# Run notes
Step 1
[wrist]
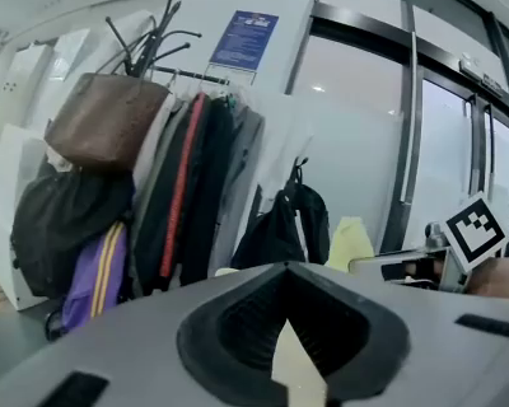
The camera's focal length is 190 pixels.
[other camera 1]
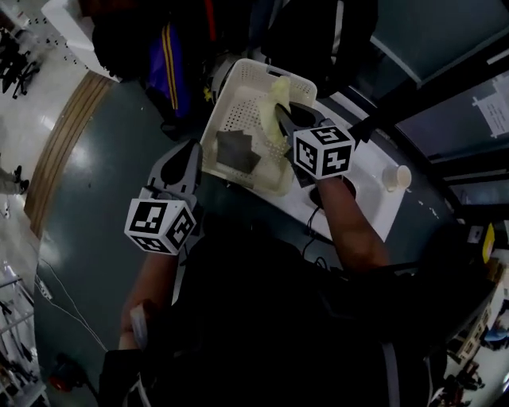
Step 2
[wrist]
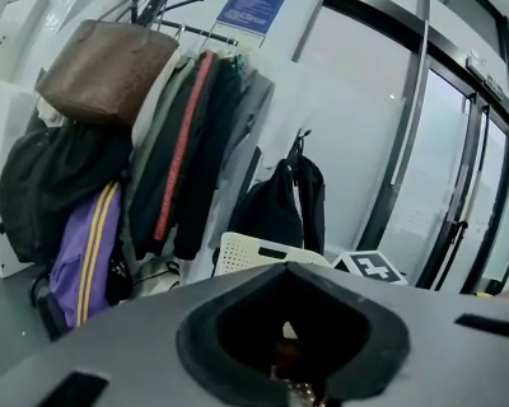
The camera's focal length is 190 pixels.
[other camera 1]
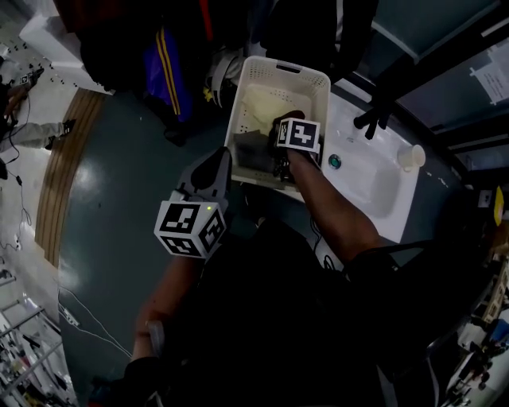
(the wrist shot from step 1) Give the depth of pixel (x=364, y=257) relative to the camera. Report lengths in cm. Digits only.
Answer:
23.6
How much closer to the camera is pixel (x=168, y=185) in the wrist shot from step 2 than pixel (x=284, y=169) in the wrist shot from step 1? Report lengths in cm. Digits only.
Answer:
15.5
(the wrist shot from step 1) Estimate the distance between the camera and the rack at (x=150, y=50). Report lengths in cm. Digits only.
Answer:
52.9
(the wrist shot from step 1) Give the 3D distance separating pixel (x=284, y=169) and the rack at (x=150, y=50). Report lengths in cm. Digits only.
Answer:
68.1
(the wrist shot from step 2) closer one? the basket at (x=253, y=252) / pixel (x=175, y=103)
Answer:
basket at (x=253, y=252)
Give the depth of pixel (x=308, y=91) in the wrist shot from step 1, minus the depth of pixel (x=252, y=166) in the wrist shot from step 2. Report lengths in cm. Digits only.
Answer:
53.0
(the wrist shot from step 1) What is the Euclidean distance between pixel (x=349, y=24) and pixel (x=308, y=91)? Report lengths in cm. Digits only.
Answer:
69.7
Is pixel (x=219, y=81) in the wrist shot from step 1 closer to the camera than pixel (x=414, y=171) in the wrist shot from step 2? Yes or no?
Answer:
yes
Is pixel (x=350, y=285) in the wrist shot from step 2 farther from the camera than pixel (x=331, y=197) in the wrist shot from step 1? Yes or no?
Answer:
no
